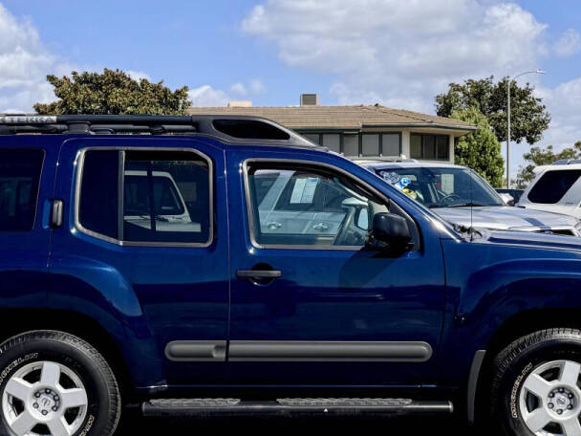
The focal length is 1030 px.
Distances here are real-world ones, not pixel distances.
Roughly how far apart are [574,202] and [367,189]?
24.0 feet

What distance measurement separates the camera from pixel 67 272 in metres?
5.80

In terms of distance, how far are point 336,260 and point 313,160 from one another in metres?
0.66

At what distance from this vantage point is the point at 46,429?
19.2ft

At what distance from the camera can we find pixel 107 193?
6.00 meters

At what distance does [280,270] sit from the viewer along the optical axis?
5848mm

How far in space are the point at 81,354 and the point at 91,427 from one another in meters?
0.43

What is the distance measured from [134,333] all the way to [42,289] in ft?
1.90

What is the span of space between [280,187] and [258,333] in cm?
90

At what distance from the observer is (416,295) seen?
587 cm

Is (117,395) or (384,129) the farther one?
(384,129)

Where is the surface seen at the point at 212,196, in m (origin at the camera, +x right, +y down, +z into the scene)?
(-0.45, -0.12, 5.98)

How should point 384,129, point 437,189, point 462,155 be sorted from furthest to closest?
1. point 462,155
2. point 384,129
3. point 437,189

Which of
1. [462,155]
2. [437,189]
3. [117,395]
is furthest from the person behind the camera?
[462,155]

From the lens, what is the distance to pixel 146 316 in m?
5.82

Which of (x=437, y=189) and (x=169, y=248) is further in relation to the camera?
(x=437, y=189)

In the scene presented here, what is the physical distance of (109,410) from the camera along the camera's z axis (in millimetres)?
5788

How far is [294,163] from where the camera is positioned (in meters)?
6.14

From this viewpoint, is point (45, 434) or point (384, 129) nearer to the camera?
point (45, 434)

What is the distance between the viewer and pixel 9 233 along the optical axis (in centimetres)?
592

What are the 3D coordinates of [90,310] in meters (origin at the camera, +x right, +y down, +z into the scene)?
(-1.14, 0.52, 5.79)

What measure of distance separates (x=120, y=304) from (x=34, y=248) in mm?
603

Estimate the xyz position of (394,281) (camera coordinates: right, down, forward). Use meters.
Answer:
(0.59, 0.36, 5.87)
